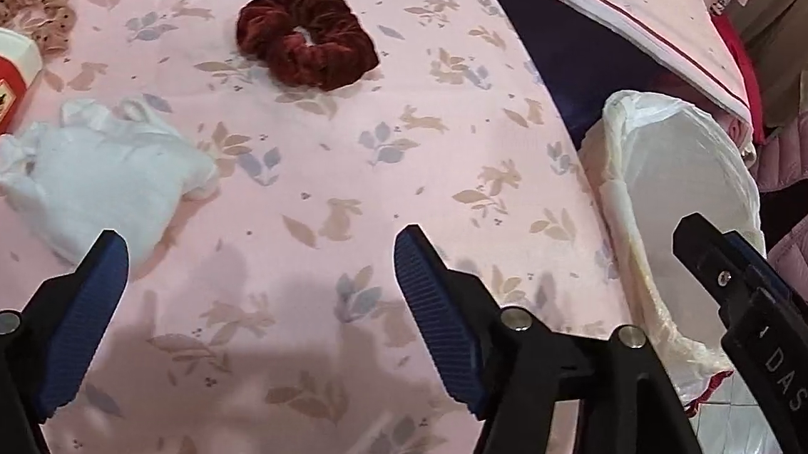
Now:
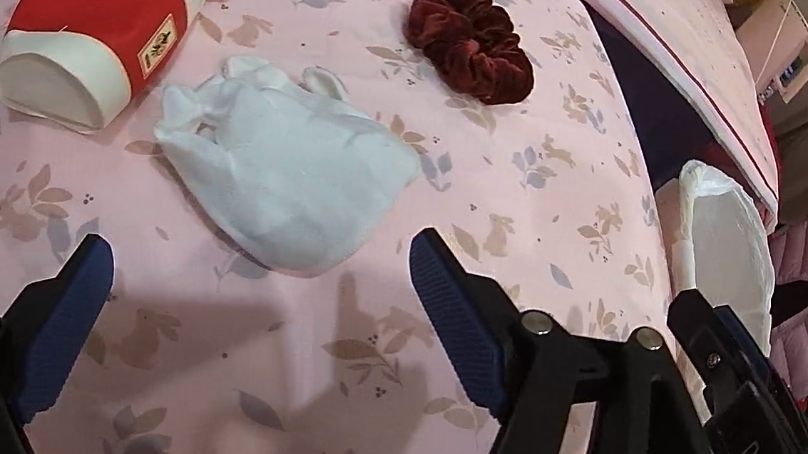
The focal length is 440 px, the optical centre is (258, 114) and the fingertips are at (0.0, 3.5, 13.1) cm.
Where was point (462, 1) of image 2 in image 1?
out of view
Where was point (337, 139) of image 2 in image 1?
[118, 157]
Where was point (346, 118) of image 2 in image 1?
[143, 136]
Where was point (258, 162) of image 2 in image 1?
[57, 188]
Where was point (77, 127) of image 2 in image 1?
out of view
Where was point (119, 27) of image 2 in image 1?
out of view
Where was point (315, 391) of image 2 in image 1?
[146, 381]
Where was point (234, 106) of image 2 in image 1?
[39, 146]
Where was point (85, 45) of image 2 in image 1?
out of view
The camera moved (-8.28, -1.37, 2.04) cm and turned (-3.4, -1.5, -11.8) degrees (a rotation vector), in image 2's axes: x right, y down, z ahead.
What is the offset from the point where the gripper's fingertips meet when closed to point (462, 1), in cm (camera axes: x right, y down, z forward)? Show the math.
In image 1: out of view, so can't triangulate
Depth by eye ≈ 24.4 cm
Right of the camera ≈ 12.6 cm
Down from the camera ≈ -7.0 cm
Offset = (right, down, depth) − fingertips = (12.6, -7.0, 24.4) − (0.0, 3.5, 13.1) = (12.6, -10.5, 11.3) cm
Between the fingers? no
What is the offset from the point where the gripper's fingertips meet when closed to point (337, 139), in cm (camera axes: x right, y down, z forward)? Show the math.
In image 1: (118, 157)
Lens distortion: small
Without the rotation = (118, 157) rotated by (3.4, 1.5, 11.8) degrees = (128, 103)
Parallax in x = 128 − 337 = -209 px
Pixels from centre = 128 − 258 = -130 px
Depth = (focal length × move right − pixels from centre × move ahead) / parallax = (440 × (-8.28) − (-130) × 2.04) / (-209) = (-3643.2 − (-265.2)) / (-209) = -3378 / (-209) = 16.2 cm
Right of the camera = (x − centre x) × depth / focal length = (337 − 258) × 16.2 / 440 = 2.9 cm
Down from the camera = (y − centre y) × depth / focal length = (139 − 114) × 16.2 / 440 = 0.9 cm
Offset = (right, down, depth) − fingertips = (2.9, 0.9, 16.2) − (0.0, 3.5, 13.1) = (2.9, -2.6, 3.1) cm
Between the fingers? no
